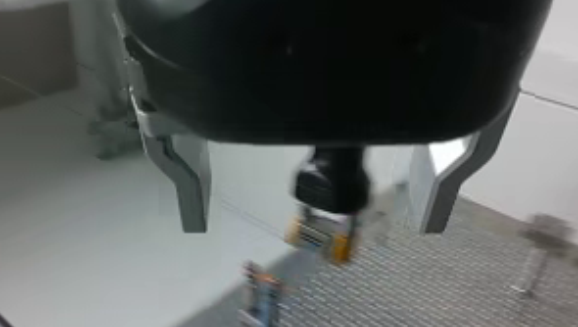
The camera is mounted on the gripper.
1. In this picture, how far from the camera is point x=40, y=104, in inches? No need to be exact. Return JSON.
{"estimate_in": 107}
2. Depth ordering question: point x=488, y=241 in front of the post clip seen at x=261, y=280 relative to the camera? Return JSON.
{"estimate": false}
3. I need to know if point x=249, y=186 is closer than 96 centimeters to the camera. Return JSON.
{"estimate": false}
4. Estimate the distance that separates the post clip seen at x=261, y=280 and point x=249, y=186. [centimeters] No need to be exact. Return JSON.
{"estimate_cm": 149}
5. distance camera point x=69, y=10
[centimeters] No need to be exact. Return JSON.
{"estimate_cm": 273}
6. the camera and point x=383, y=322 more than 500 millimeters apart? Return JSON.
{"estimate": true}
